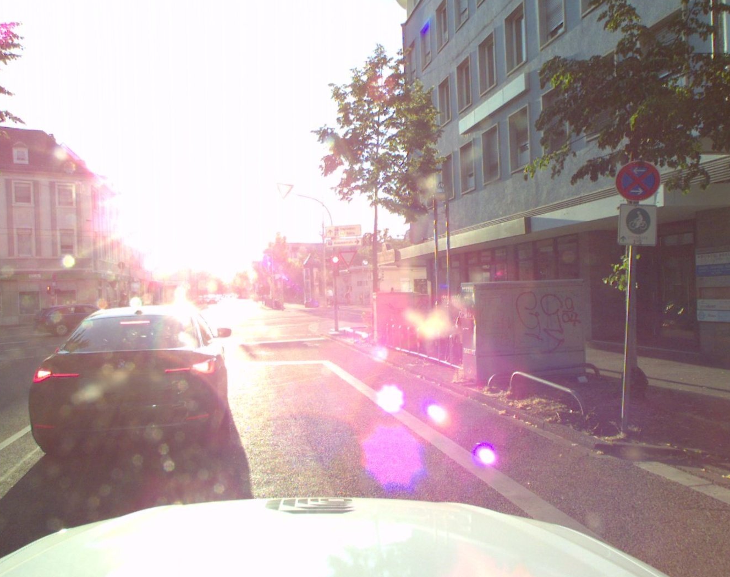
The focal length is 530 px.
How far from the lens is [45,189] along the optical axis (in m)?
37.2

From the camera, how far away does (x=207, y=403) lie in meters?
4.64

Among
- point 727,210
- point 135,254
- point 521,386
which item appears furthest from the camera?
point 135,254

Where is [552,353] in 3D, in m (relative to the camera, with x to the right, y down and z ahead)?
(3.09, 1.09, 9.48)

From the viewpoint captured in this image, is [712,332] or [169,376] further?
[712,332]

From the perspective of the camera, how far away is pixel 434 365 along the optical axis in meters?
10.9

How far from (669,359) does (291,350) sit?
28.3 feet

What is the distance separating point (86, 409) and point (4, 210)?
39636mm

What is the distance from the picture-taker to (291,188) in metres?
21.6

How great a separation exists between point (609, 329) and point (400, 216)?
749 cm

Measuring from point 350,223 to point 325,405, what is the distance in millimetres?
15769

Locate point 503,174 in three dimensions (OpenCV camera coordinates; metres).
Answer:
(4.32, -3.63, 17.97)

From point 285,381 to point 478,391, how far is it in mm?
3283

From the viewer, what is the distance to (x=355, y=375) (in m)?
10.3

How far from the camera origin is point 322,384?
29.9ft

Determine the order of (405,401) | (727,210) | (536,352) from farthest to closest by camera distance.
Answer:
(727,210) > (536,352) > (405,401)

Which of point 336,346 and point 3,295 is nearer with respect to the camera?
point 336,346

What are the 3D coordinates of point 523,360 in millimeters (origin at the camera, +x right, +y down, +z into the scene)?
(2593, 1202, 9352)

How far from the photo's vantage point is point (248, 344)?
16.7m

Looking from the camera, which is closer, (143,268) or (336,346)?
(336,346)

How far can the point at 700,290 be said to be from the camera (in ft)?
36.2

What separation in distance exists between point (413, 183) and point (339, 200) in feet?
7.36

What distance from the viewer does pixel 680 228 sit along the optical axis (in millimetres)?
14859
